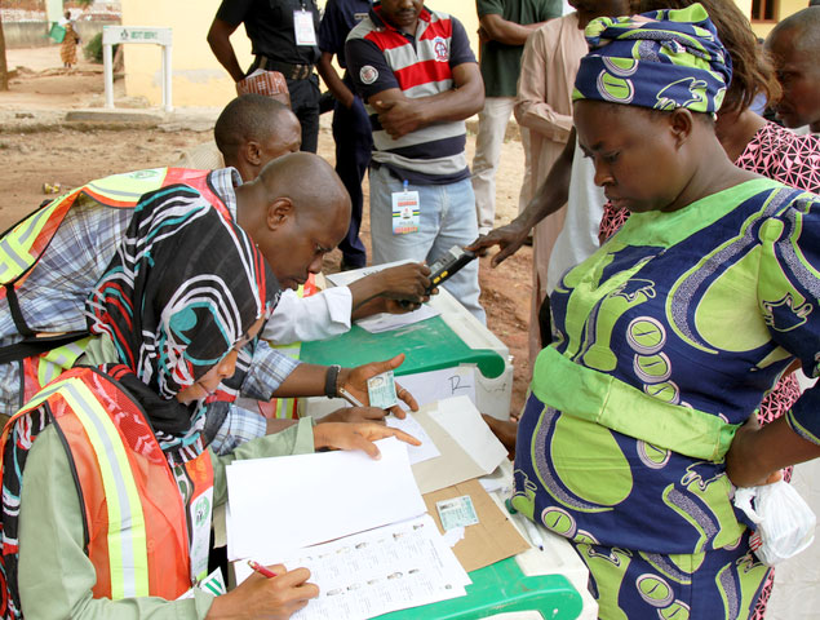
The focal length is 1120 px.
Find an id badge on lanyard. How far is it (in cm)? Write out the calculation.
Location: (406, 212)
Edge pixels: (406, 181), (406, 234)
Span in the image = 234 - 181 = 53 px
Real span ≈ 13.3 cm
Depth = focal length × real span / span in the image = 1120 × 13.3 / 53 = 281.1 cm
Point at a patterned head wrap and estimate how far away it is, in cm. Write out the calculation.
Location: (180, 293)
Edge pixels: (156, 428), (200, 195)
Span in the image = √((200 - 156)² + (428 - 195)²) = 237 px
Real span ≈ 31.7 cm
Depth = focal length × real span / span in the image = 1120 × 31.7 / 237 = 149.8 cm
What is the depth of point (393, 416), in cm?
190.7
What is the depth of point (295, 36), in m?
3.868
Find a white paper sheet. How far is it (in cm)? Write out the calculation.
Location: (317, 497)
Edge pixels: (229, 518), (412, 479)
Span in the image = √((412 - 229)² + (518 - 479)²) = 187 px
Real span ≈ 27.8 cm
Depth = focal length × real span / span in the image = 1120 × 27.8 / 187 = 166.5 cm
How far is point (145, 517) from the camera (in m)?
1.487
